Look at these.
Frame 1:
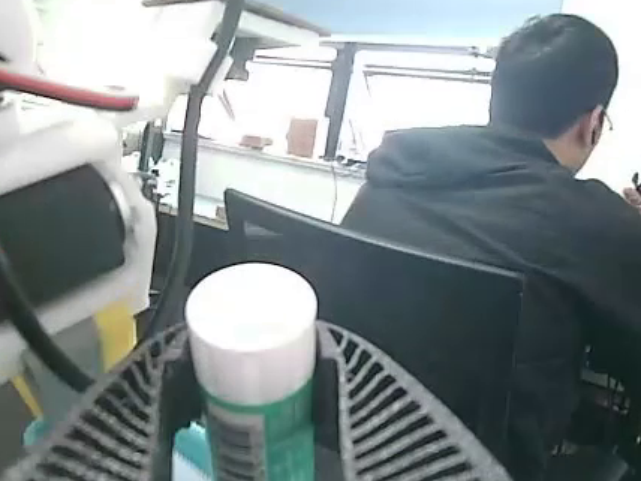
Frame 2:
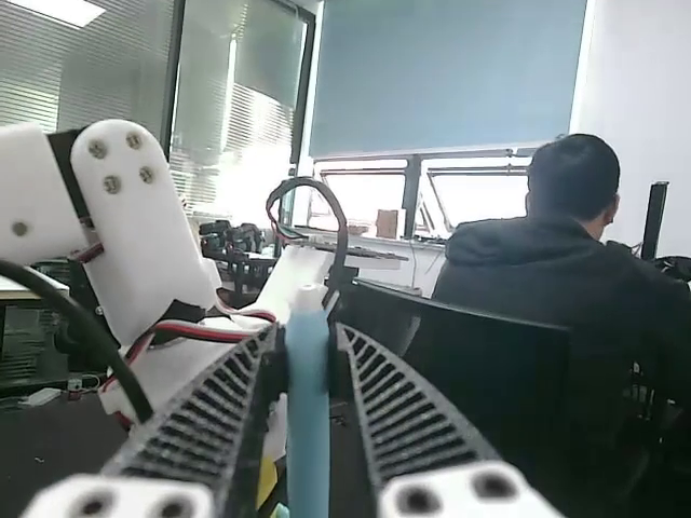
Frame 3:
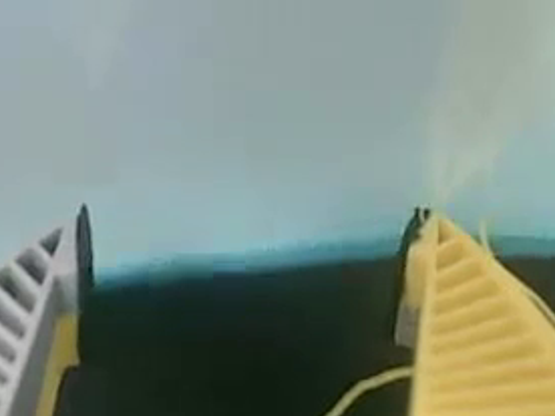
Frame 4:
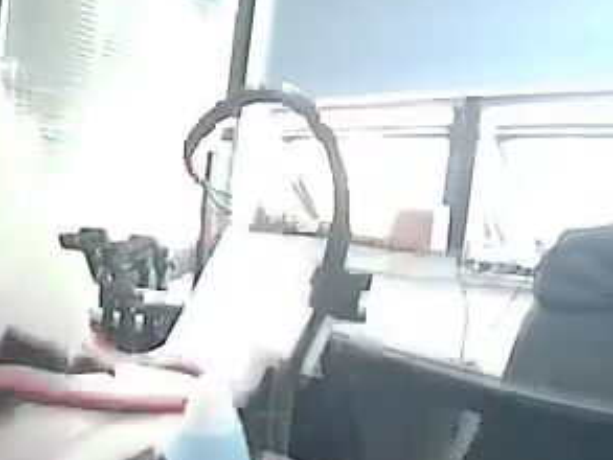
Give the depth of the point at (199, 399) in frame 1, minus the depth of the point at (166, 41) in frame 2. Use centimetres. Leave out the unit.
-275.9
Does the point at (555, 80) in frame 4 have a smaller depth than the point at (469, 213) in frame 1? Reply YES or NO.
NO
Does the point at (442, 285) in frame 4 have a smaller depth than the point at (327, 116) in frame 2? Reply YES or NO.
YES
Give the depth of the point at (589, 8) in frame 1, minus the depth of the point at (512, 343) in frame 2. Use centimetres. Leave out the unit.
153.7
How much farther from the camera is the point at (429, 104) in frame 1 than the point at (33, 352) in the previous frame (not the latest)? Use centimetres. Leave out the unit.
251.4
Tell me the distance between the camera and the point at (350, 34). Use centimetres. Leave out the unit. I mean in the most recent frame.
322.9
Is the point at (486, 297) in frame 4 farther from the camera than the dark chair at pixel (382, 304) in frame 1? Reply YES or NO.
YES
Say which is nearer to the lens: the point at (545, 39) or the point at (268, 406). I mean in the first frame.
point at (268, 406)
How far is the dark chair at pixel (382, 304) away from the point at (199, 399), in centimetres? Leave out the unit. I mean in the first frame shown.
65.2
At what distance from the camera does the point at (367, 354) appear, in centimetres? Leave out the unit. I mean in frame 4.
85.3
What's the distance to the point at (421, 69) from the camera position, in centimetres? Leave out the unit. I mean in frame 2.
286.3
